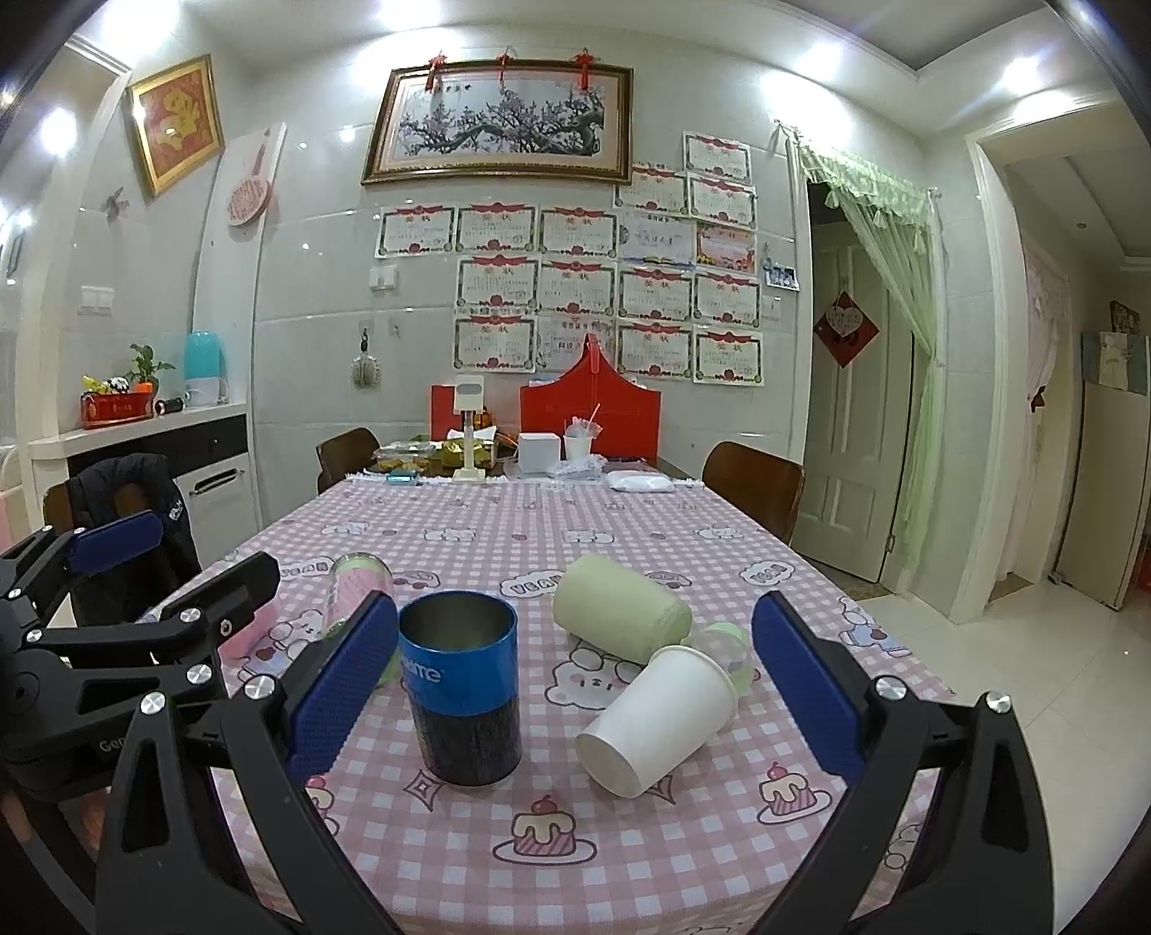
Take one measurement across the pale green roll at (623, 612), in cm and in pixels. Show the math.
True size ≈ 7.3 cm
Edge pixels: (604, 652), (642, 574)
Apparent size = √((642 − 604)² + (652 − 574)²) = 87 px
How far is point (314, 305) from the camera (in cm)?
131.7
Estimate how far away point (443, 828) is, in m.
0.18
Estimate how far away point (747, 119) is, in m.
1.28
